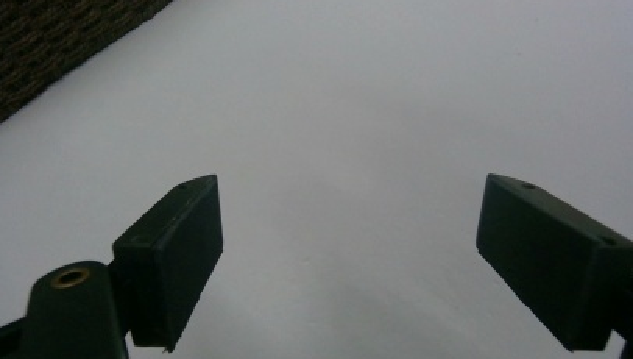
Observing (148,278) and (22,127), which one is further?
(22,127)

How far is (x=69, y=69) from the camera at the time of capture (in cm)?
30.5

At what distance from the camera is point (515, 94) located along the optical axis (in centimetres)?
21.6

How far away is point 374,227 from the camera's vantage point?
0.19 m

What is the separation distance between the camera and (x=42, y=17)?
274 millimetres

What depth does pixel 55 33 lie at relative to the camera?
0.28 m

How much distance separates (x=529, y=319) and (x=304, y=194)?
0.13 meters

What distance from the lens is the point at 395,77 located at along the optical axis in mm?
240

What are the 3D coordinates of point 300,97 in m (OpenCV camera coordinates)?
(-0.012, -0.059, 0.245)

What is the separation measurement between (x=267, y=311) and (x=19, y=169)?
23.0 cm

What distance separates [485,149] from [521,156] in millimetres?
19

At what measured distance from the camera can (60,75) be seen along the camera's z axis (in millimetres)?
302

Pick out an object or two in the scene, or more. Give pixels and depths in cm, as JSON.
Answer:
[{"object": "basket", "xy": [50, 30], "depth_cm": 28.1}]

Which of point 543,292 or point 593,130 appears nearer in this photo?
point 543,292

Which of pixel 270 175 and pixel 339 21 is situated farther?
pixel 339 21

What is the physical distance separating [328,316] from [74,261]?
0.532 ft

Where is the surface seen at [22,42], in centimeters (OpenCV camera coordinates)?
(-23.7, -11.0, 27.2)

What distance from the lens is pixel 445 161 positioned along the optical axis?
0.20m
